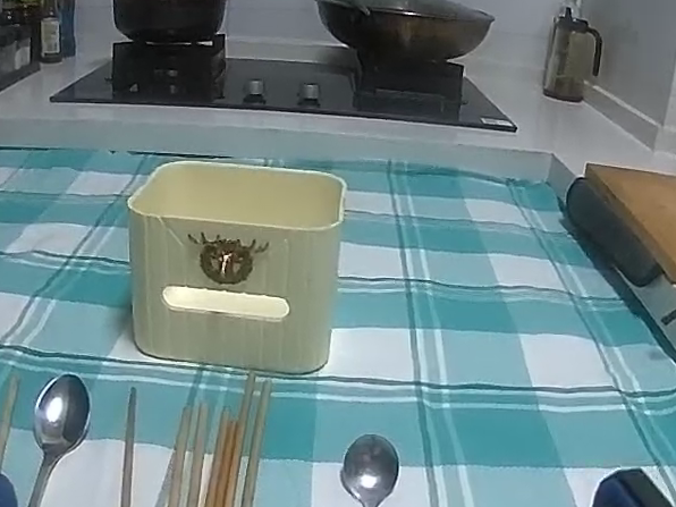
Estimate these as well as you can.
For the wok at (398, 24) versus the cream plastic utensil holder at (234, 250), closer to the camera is the cream plastic utensil holder.
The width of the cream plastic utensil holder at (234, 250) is 6 inches.
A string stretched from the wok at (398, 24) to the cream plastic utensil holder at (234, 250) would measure 28 inches.
